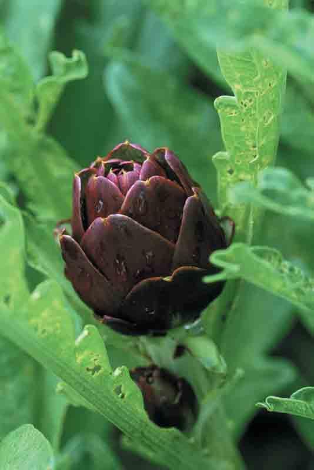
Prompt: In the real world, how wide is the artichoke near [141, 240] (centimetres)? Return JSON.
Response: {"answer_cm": 8.2}

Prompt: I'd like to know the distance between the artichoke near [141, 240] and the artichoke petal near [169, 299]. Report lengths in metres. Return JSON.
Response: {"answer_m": 0.038}

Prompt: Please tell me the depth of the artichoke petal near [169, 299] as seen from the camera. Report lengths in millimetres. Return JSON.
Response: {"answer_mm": 612}

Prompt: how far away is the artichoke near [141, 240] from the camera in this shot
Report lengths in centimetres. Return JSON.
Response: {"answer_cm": 59.2}

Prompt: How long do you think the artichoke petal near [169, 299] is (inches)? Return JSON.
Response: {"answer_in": 2.1}

